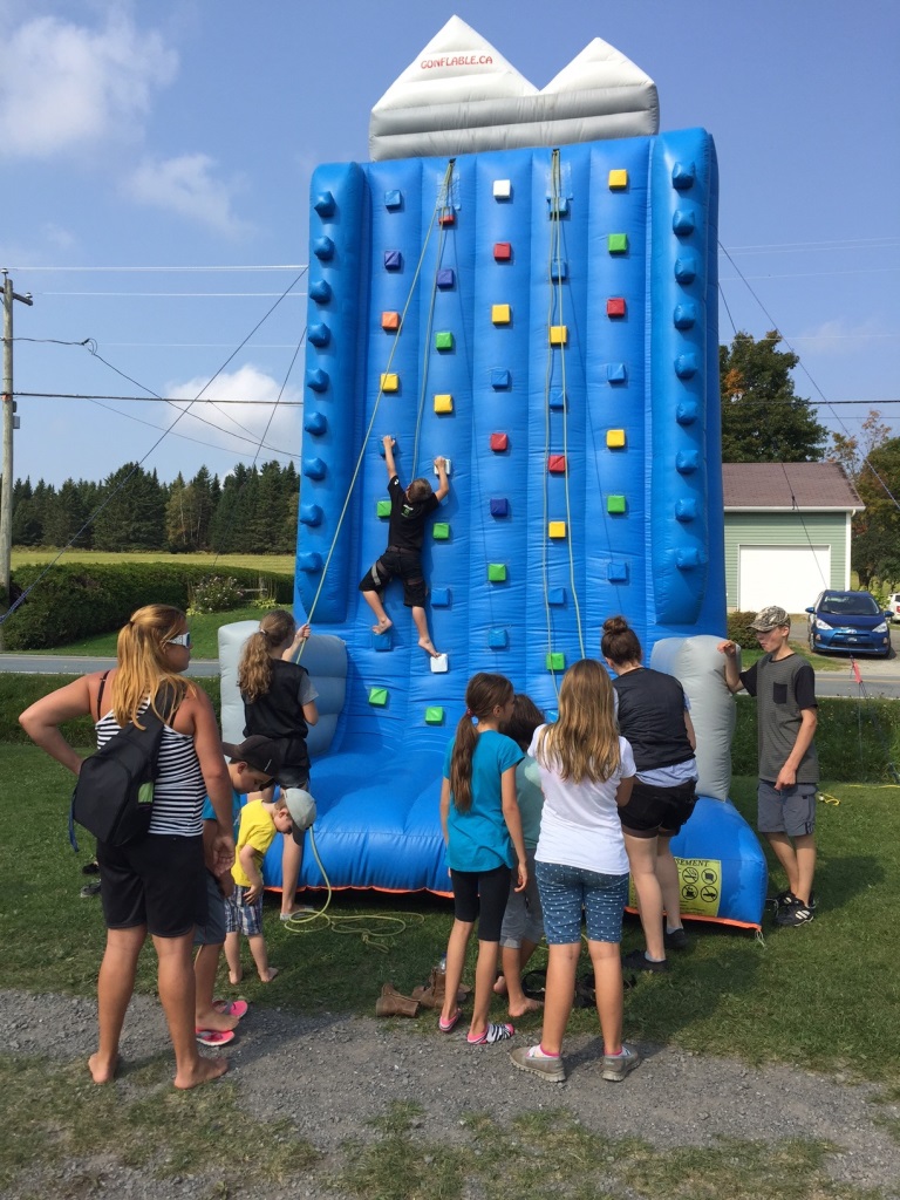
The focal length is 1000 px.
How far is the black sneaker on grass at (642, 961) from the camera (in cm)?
423.8
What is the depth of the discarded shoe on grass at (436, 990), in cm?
387.7
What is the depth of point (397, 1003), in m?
3.773
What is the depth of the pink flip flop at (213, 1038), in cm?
356.1
